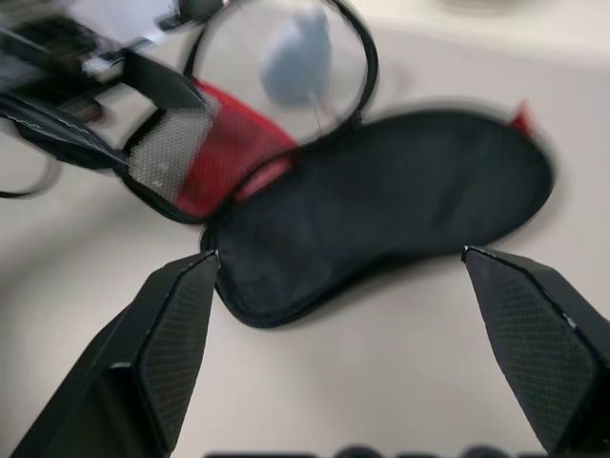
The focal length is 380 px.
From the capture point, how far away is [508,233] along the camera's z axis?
0.769 feet

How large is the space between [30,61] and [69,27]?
34 millimetres

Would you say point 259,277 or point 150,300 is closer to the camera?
point 150,300

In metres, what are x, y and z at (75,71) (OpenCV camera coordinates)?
(-0.120, -0.084, 0.199)

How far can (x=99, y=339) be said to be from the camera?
63mm

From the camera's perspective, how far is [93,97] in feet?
0.707

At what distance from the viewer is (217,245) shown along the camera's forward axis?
0.286m

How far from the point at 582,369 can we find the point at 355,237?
0.207 m

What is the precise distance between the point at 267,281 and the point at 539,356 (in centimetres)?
20.2

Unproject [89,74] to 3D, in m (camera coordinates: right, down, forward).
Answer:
(-0.118, -0.086, 0.207)

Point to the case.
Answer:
(381, 205)

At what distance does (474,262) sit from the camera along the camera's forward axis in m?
0.101

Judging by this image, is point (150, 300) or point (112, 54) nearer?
point (150, 300)

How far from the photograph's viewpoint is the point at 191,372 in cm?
8.1

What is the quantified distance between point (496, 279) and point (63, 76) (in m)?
0.218

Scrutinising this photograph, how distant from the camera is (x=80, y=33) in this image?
8.01 inches

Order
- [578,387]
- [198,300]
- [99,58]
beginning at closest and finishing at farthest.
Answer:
[578,387]
[198,300]
[99,58]

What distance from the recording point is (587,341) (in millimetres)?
61
